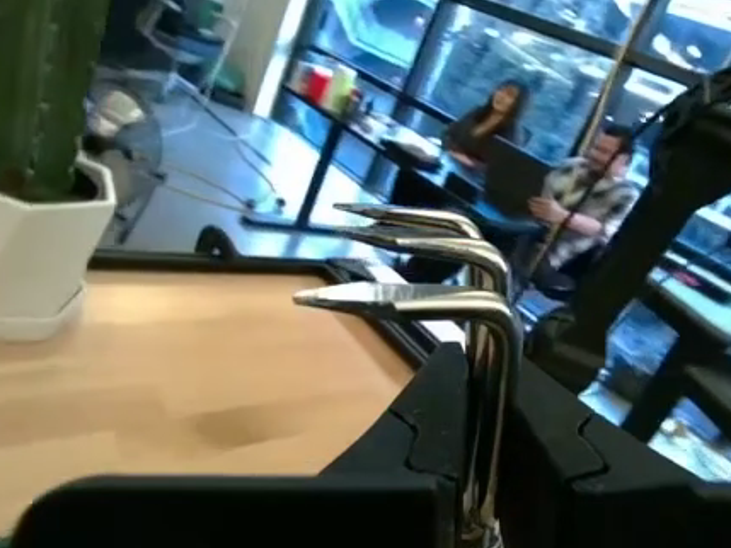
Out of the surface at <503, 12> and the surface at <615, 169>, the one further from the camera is the surface at <503, 12>.
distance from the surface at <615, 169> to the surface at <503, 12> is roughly 5.8 feet
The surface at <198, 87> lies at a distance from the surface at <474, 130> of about 8.5 feet.
